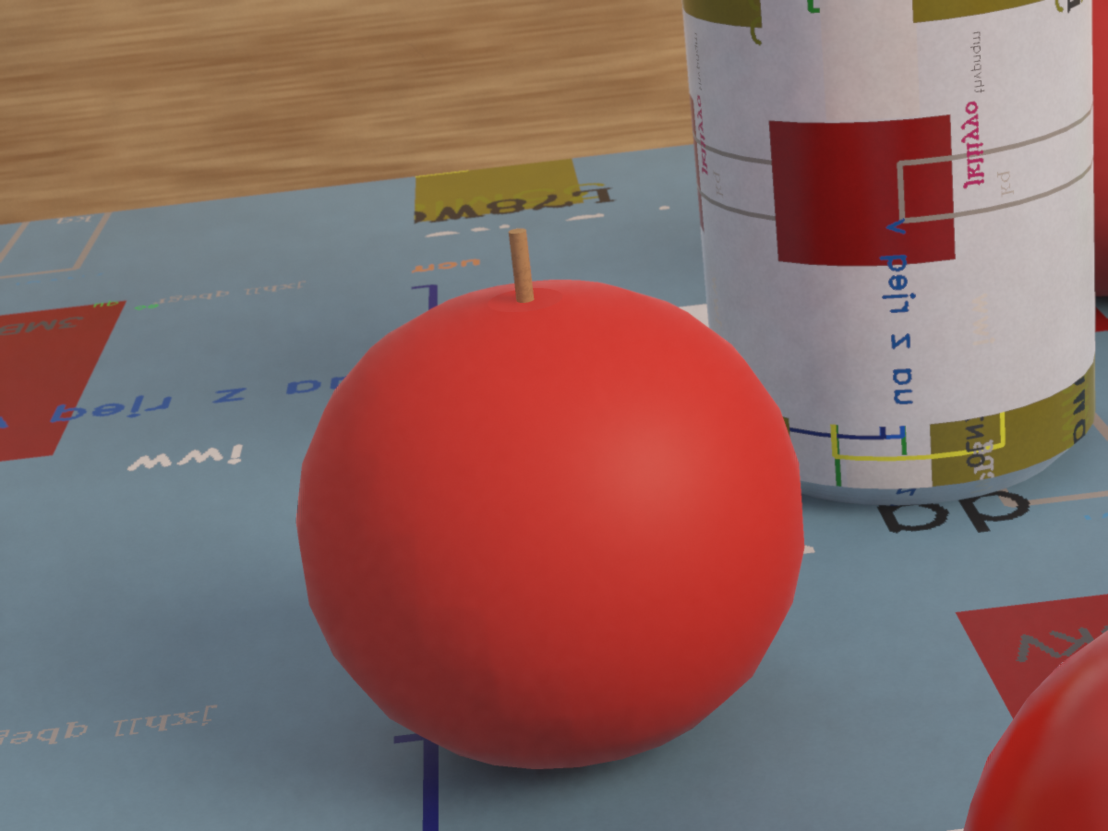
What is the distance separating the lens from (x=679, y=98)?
2.481 ft

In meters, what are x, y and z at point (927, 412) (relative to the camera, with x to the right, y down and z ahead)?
(0.067, -0.001, 0.358)

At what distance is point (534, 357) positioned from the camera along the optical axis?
0.270 meters

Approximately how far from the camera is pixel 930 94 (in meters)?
0.338

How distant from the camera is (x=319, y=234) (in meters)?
0.594

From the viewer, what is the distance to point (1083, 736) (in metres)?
0.181

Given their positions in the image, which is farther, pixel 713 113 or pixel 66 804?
pixel 713 113

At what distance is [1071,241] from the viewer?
1.183 feet

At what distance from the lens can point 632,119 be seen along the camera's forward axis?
0.758 metres

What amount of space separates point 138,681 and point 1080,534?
0.165 metres

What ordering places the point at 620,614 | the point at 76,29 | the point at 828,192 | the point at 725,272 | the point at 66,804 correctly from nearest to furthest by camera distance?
the point at 620,614
the point at 66,804
the point at 828,192
the point at 725,272
the point at 76,29

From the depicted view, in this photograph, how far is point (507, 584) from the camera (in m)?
0.262

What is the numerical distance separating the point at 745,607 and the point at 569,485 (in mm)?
32

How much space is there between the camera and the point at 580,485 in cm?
26.1

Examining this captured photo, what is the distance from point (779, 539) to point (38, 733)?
0.421ft

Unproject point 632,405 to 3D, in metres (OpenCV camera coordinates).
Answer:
(0.010, -0.001, 0.267)

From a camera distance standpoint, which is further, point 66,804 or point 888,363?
point 888,363

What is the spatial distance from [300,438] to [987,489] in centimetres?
15.1

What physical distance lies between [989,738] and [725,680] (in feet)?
0.141

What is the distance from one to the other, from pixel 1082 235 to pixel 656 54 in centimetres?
40.3

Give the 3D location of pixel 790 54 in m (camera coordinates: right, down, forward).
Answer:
(0.040, -0.061, 0.342)

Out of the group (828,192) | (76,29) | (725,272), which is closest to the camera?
(828,192)

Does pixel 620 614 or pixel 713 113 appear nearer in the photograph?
pixel 620 614
